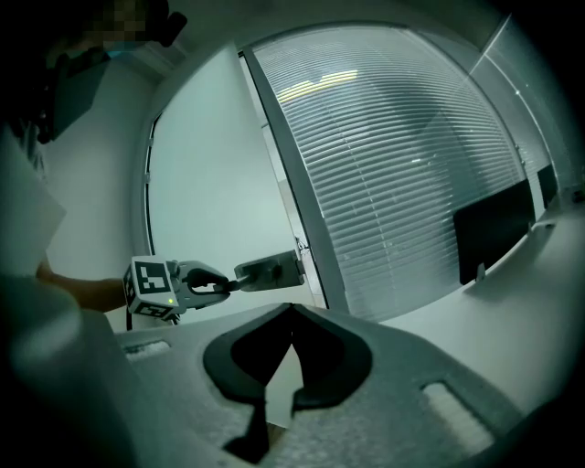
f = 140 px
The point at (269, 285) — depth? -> 29.2 cm
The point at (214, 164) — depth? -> 47.7 cm
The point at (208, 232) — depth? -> 48.6 cm
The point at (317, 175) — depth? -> 38.5 cm
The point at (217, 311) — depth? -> 49.7 cm
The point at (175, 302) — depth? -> 16.5 cm
